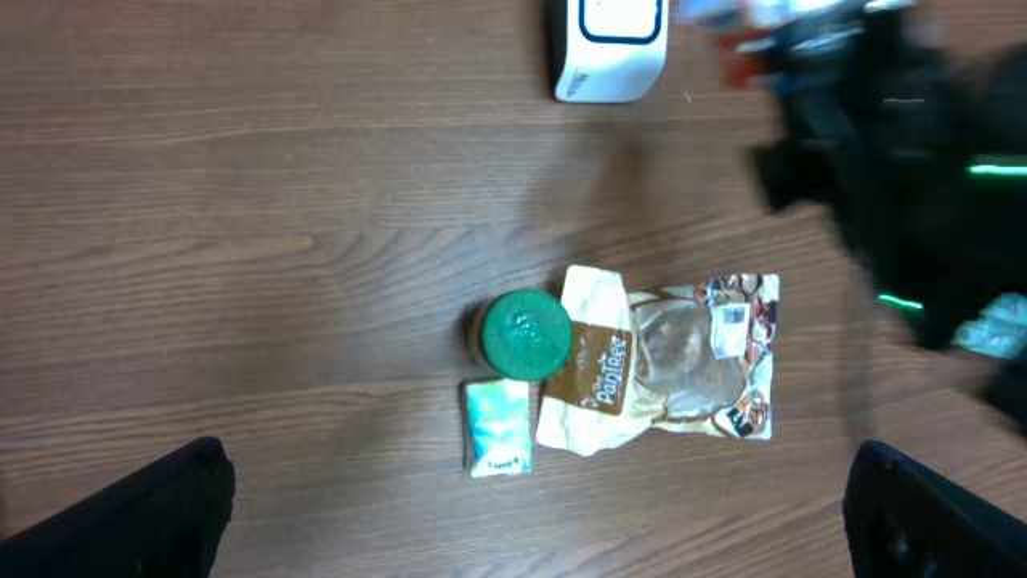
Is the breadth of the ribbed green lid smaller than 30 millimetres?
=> No
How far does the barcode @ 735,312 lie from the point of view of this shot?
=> ~477 millimetres
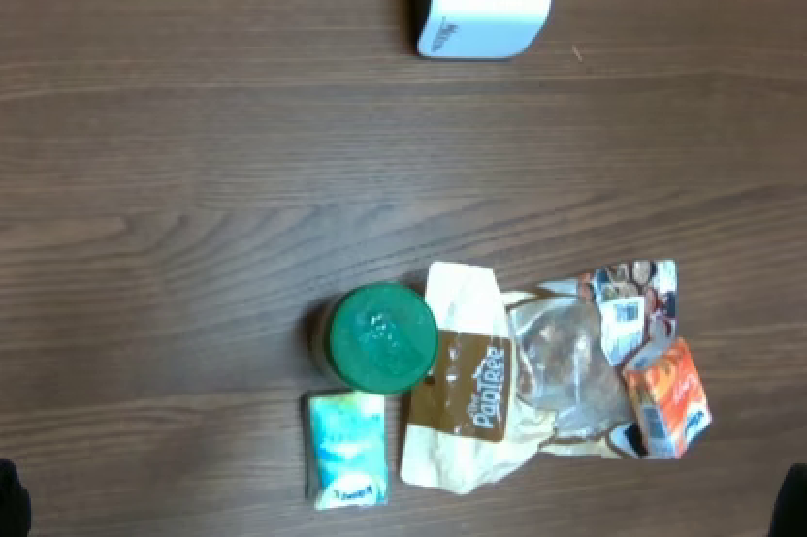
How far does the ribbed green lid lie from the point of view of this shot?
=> ~370 millimetres
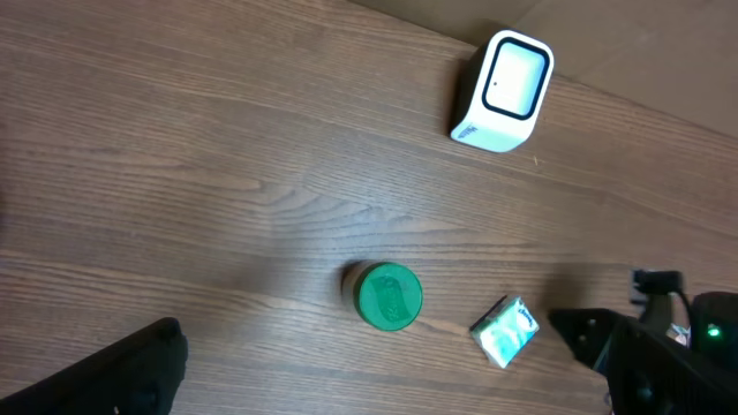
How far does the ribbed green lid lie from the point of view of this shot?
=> ~367 millimetres
